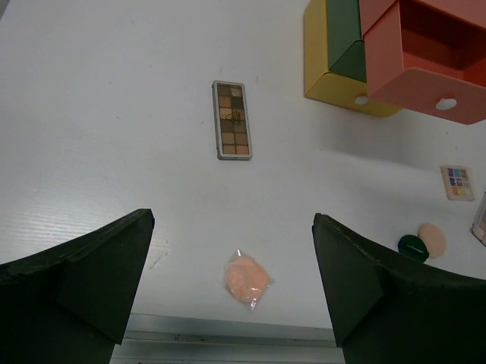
[request] Tell me how wide the wrapped peach puff is. Measure in cm. Number only.
[reply] 6.3
[request] How far away does the multicolour palette sit from the point where this was shot? Measure in cm. Number only.
[reply] 59.4
[request] In this picture, how far from the camera is the wrapped peach puff? Measure in cm. Number only.
[reply] 39.7
[request] Calculate the distance from the multicolour palette near (457, 183) to the wrapped peach puff near (247, 279). Measure in cm. Number only.
[reply] 48.6
